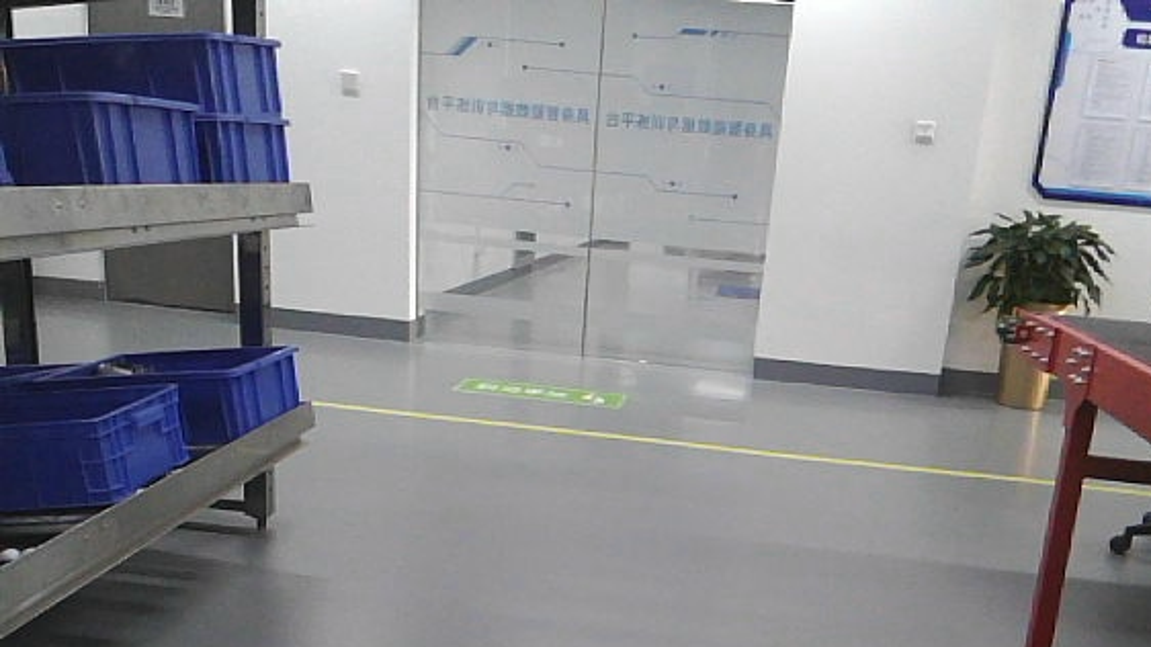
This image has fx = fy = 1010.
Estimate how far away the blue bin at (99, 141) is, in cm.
160.5
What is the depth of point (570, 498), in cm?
312.5
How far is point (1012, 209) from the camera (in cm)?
509.2
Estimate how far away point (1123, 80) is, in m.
4.872
